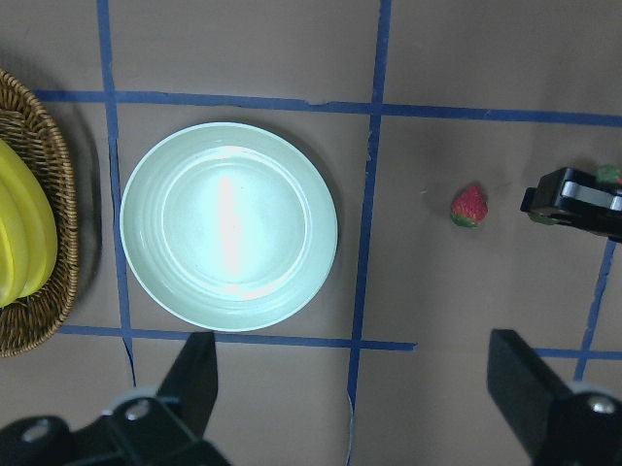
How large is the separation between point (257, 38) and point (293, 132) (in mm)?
84

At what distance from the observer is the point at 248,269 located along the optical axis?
44.0 cm

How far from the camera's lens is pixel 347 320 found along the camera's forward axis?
0.46m

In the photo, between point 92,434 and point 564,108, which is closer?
point 92,434

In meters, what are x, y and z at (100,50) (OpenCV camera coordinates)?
(-0.189, -0.157, 0.393)

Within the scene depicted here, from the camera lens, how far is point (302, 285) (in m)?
0.43

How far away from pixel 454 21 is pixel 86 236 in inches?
15.32

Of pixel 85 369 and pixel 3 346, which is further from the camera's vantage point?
pixel 85 369

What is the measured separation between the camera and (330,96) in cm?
40.1

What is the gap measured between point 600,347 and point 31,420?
0.52 metres

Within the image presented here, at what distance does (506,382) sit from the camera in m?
0.13

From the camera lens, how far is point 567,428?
0.307 feet

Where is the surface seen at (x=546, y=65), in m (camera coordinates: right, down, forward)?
(0.197, -0.144, 0.392)

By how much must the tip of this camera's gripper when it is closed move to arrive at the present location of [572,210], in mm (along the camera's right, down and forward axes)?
(137, -51, 106)

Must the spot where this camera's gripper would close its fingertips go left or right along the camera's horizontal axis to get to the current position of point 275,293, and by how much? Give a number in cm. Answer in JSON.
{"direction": "left", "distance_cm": 5.3}

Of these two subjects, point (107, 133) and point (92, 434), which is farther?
point (107, 133)

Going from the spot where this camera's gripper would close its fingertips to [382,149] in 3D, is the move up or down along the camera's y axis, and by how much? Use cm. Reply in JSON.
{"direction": "up", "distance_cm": 11.4}

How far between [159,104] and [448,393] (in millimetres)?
410

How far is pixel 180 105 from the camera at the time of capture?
0.41m

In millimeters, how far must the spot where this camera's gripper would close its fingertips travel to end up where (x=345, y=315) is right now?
306

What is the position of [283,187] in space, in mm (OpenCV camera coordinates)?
(-32, -40, 416)

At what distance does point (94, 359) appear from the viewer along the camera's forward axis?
0.48m

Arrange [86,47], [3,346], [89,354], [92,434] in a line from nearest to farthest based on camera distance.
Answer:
[92,434] → [86,47] → [3,346] → [89,354]

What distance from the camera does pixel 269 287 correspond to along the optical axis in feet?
1.45

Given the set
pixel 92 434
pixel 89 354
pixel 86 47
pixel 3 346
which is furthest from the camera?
pixel 89 354

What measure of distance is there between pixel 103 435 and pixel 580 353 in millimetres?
500
